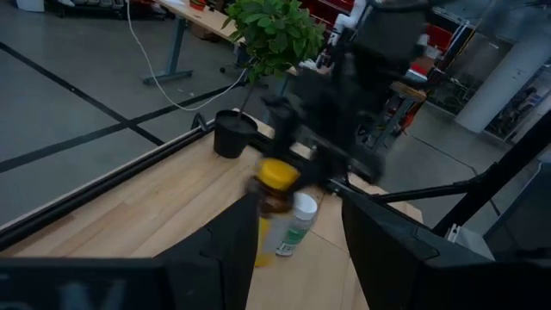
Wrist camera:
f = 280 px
L/R offset from the jaws to the white cap: 35 millimetres to the right
the white cap forward distance from tips along the gripper's axis: 319 millimetres
